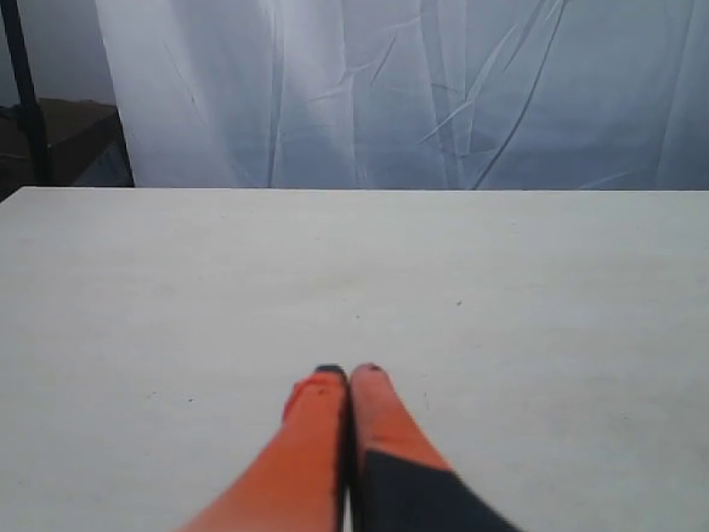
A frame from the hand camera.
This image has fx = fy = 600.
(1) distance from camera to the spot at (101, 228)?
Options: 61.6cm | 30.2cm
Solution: 61.6cm
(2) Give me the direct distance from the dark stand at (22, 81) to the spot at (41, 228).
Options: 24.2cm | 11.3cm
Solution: 24.2cm
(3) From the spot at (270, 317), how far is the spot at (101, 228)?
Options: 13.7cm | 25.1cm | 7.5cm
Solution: 25.1cm
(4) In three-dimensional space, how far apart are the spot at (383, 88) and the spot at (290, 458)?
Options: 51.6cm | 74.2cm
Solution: 74.2cm
